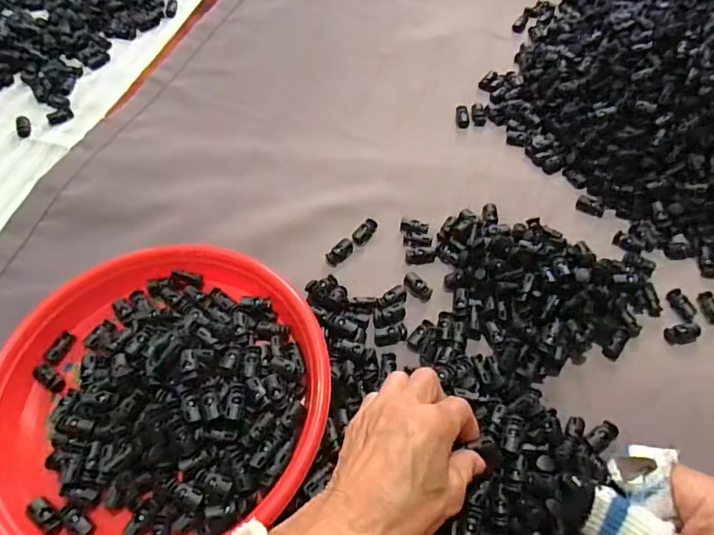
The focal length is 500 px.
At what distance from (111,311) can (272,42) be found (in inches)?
15.53

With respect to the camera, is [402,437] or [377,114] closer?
[402,437]

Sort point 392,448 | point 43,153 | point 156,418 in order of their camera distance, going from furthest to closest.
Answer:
point 43,153
point 156,418
point 392,448

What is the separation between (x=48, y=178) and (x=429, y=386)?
0.438 metres

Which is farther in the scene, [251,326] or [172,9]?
[172,9]

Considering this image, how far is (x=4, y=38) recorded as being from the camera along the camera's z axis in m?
0.608

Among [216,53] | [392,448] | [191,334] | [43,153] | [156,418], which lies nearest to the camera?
[392,448]

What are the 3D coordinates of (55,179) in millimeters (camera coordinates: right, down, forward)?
(-305, -89, 512)

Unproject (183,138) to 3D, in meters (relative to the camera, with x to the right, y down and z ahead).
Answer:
(-0.190, -0.143, 0.556)

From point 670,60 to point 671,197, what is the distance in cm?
14.5

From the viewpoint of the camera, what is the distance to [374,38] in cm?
64.7

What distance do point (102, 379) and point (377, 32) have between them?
52.2 cm

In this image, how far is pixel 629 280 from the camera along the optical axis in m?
0.436

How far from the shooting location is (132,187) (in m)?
0.517

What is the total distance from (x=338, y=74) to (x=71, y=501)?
0.502 metres

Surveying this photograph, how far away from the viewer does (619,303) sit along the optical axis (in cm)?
43.3

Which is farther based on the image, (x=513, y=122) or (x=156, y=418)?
(x=513, y=122)

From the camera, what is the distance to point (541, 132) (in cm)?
54.7

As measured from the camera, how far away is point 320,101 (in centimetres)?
58.1

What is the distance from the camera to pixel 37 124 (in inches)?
22.53

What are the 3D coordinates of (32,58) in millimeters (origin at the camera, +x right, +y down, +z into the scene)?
(-389, -252, 608)

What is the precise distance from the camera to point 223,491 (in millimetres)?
348

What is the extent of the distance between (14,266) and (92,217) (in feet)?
0.264
